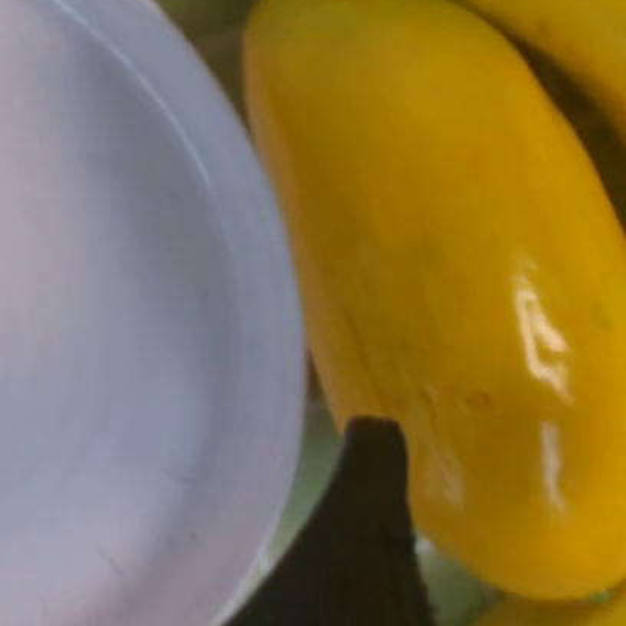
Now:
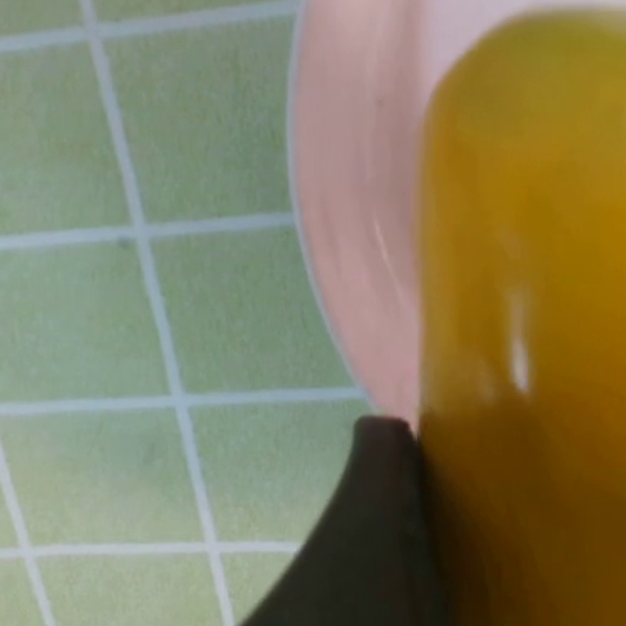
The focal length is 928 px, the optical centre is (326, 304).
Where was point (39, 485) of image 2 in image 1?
out of view
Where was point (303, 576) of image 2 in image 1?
on the gripper
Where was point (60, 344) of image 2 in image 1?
out of view
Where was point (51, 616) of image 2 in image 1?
out of view
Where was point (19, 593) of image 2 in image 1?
out of view
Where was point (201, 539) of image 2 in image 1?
out of view
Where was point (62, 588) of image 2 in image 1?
out of view
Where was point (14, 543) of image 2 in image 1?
out of view
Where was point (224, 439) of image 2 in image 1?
out of view
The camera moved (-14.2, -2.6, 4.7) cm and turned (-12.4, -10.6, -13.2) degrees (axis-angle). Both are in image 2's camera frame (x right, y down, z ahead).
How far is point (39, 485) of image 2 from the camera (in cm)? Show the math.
In image 1: out of view, so can't triangulate
Depth by eye: about 22.1 cm
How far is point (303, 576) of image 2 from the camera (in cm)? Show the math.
In image 1: it moves with the camera, so can't triangulate
Depth by eye: about 7.5 cm
